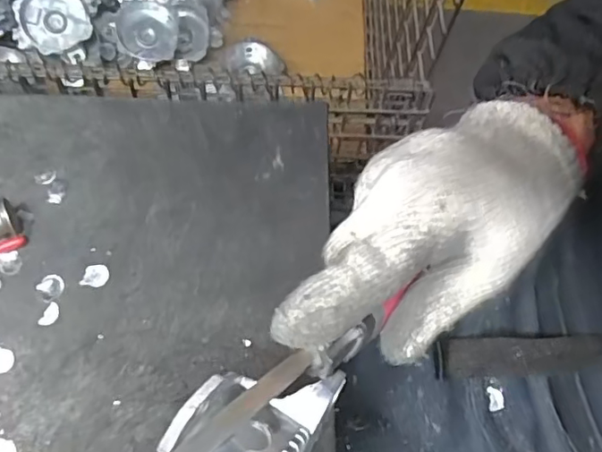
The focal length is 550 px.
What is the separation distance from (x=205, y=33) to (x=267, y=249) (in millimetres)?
963

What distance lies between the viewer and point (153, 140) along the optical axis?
1.293 feet

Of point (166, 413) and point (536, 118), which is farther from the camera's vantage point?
point (166, 413)

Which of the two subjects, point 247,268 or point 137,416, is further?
point 247,268

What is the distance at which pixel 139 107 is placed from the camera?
0.403m

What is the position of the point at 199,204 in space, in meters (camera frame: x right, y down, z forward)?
(-0.071, -0.015, 0.380)

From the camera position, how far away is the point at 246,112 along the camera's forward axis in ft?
1.340

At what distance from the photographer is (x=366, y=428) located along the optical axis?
41.5 centimetres

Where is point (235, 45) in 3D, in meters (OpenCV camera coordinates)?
(-0.147, -0.404, 1.215)

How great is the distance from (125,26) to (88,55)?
3.96 inches

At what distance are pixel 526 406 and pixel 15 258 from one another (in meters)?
0.351

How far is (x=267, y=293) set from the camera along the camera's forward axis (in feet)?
1.181

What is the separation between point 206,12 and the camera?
1.200 metres

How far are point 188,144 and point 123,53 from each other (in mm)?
853

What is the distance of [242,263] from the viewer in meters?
0.368

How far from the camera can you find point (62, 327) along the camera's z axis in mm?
343

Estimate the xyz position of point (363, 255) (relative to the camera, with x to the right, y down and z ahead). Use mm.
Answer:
(27, 13, 237)

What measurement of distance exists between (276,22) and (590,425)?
3.728ft

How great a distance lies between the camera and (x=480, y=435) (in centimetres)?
34.8

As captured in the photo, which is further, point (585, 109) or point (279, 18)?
point (279, 18)

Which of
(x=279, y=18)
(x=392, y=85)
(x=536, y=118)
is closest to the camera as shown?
(x=536, y=118)

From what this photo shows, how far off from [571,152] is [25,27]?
3.622 feet

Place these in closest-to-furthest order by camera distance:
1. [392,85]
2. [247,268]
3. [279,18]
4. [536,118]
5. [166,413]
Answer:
1. [536,118]
2. [166,413]
3. [247,268]
4. [392,85]
5. [279,18]
